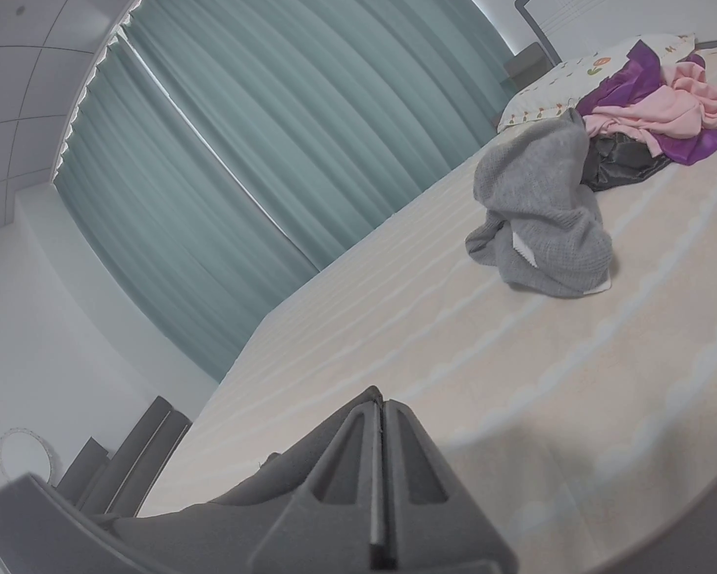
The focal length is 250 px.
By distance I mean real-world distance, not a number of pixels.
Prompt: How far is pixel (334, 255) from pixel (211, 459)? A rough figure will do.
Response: 125 centimetres.

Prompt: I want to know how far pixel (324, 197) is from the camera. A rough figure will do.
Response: 140 centimetres.

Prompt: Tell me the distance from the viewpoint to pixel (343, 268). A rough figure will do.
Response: 94 centimetres.

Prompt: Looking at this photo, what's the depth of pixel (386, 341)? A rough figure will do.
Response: 36 centimetres.

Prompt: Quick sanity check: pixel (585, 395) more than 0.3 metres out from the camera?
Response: No.

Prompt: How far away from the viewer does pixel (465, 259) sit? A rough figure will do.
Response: 37 centimetres.

